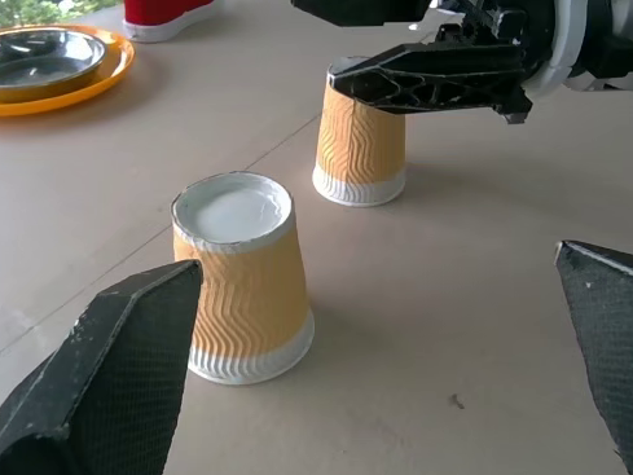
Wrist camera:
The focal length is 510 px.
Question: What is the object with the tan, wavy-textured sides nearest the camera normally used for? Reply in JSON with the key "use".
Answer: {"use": "holding drinks"}

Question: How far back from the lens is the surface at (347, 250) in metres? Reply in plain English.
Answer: The surface at (347, 250) has a depth from the camera of 0.326 meters.

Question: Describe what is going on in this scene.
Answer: Upside-down paper cups with tan, wavy-textured sides stand on a greyish-brown surface, with black gripper fingers in the foreground and another black gripper reaching in at the top right. At the top left there is a shiny metal dish on an orange plate, next to part of a red object with a white base.

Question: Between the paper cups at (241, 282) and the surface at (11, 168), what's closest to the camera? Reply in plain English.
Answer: For the paper cups at (241, 282) versus the surface at (11, 168), closer to the camera is the paper cups at (241, 282).

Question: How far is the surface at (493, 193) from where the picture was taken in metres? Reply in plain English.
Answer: The image puts the surface at (493, 193) at a depth of 0.375 meters.

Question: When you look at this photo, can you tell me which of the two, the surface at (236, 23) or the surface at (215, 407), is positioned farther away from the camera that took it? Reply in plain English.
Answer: Of the two, the surface at (236, 23) and the surface at (215, 407), the farther is the surface at (236, 23).

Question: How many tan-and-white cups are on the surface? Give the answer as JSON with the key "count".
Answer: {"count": 2}

